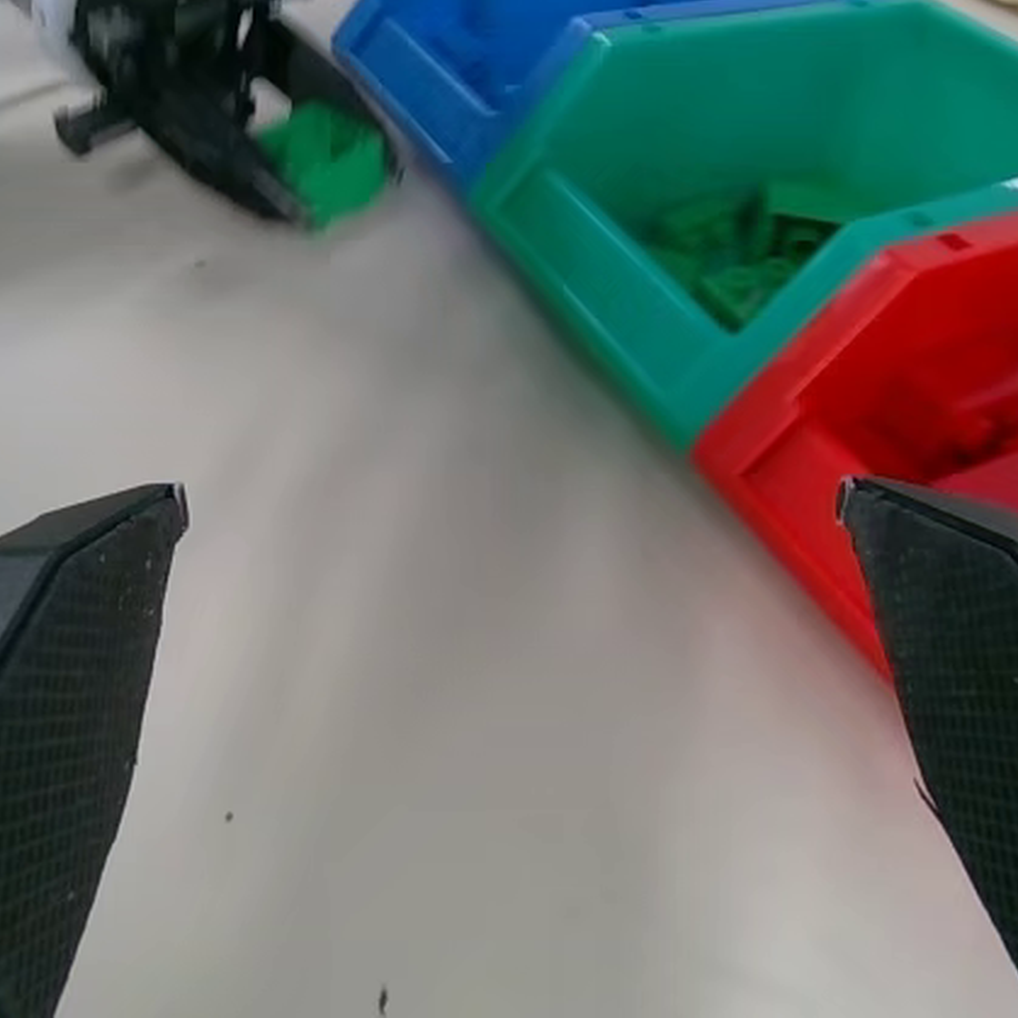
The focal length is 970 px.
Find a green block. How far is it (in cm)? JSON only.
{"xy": [326, 154], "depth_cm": 32.7}
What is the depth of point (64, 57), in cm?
32.2
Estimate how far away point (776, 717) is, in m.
0.213
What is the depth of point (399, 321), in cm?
31.1
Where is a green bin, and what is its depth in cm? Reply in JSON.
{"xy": [883, 105], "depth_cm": 34.2}
